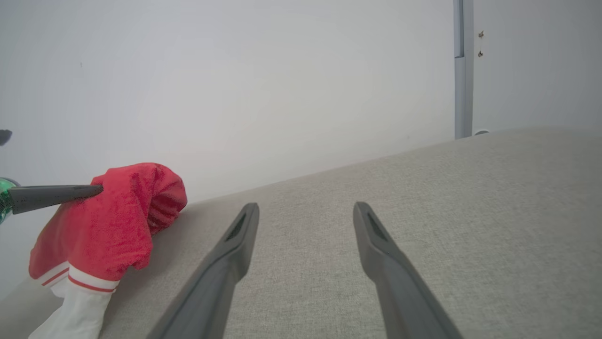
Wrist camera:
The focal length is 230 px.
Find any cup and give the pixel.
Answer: not in this picture
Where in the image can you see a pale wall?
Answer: x=235, y=70
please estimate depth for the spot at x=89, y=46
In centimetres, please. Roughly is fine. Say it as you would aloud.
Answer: forty-five centimetres
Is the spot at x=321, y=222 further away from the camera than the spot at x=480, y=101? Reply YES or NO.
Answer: NO
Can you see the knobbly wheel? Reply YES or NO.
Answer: NO
